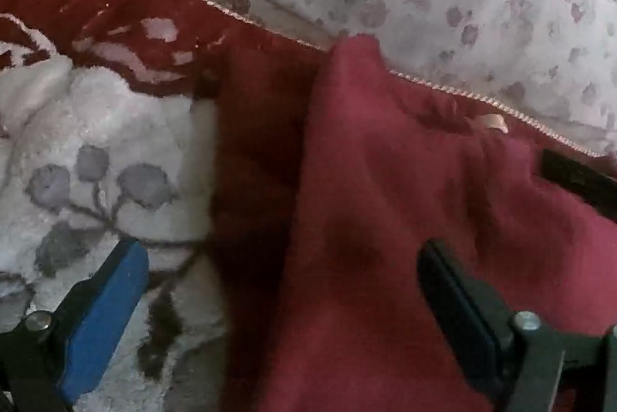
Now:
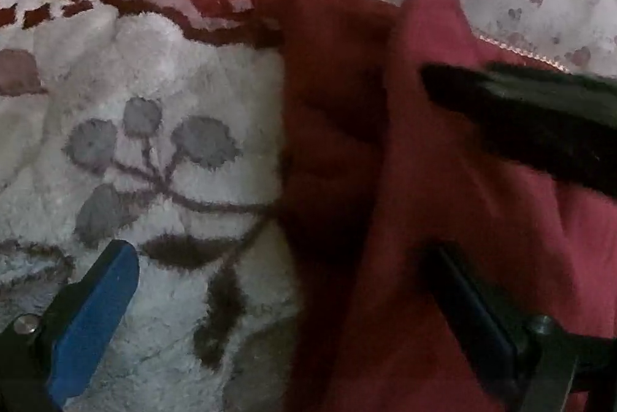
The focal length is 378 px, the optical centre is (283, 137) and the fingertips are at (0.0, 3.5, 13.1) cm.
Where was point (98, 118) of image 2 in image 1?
[54, 163]
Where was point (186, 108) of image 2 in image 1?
[130, 156]
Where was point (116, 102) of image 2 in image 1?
[70, 149]
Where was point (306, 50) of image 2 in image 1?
[240, 100]
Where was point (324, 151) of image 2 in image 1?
[251, 192]
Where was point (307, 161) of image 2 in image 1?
[236, 202]
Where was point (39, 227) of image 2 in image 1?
[5, 258]
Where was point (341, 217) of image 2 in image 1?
[266, 249]
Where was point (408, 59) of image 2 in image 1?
[328, 105]
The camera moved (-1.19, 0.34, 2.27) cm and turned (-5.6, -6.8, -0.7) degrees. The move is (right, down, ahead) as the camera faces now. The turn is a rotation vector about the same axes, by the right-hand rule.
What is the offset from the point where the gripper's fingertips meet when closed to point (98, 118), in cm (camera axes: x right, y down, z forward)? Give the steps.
Match in image 1: (54, 163)
Lens distortion: too large to triangulate
Estimated depth: about 14.3 cm
Right of the camera: about -7.7 cm
Down from the camera: about -0.8 cm
Offset = (right, down, depth) - fingertips = (-7.7, -0.8, 14.3) - (0.0, 3.5, 13.1) = (-7.7, -4.3, 1.2) cm
Would the fingertips close on that exact spot? no
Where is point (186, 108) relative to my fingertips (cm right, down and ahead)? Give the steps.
Match in image 1: (130, 156)
Lens distortion: small
Without the rotation = (130, 156) rotated by (5.6, 6.8, 0.7) degrees = (180, 117)
Disparity in y = 117 - 108 = 9 px, too small to triangulate
Estimated depth: about 16.2 cm
Right of the camera: about -4.3 cm
Down from the camera: about -1.3 cm
Offset = (right, down, depth) - fingertips = (-4.3, -1.3, 16.2) - (0.0, 3.5, 13.1) = (-4.3, -4.8, 3.1) cm
Would the fingertips close on that exact spot? no
